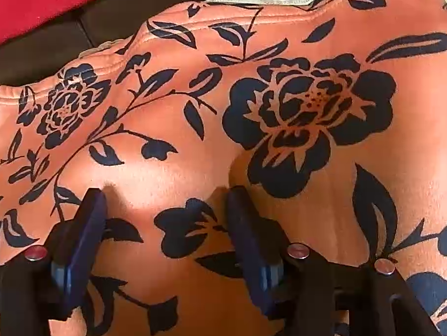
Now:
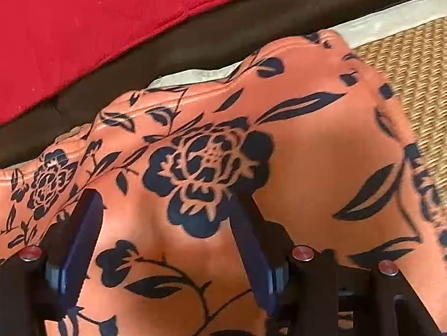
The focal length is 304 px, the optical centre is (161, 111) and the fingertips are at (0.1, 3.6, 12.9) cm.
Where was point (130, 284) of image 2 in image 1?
[203, 257]
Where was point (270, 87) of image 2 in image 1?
[373, 20]
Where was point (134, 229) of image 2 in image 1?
[209, 186]
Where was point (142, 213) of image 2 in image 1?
[219, 167]
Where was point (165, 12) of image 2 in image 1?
out of view
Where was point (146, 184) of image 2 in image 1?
[227, 129]
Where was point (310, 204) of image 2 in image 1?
[441, 162]
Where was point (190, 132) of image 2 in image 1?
[278, 64]
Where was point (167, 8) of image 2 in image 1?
out of view
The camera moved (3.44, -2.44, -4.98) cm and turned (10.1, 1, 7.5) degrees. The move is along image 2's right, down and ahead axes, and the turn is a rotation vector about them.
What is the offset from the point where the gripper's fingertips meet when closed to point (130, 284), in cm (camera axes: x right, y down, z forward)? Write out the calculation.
Same point in image 1: (203, 257)
Lens distortion: too large to triangulate
Depth ≈ 13.9 cm
Right of the camera ≈ -1.6 cm
Down from the camera ≈ 9.0 cm
Offset = (right, down, depth) - fingertips = (-1.6, 9.0, 13.9) - (0.1, 3.6, 12.9) = (-1.7, 5.4, 1.0) cm
Between the fingers? no
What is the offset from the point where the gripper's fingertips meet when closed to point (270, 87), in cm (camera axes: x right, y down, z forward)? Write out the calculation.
Same point in image 1: (373, 20)
Lens distortion: too large to triangulate
Depth ≈ 18.0 cm
Right of the camera ≈ 6.8 cm
Down from the camera ≈ -1.5 cm
Offset = (right, down, depth) - fingertips = (6.8, -1.5, 18.0) - (0.1, 3.6, 12.9) = (6.7, -5.1, 5.1) cm
Between the fingers? no
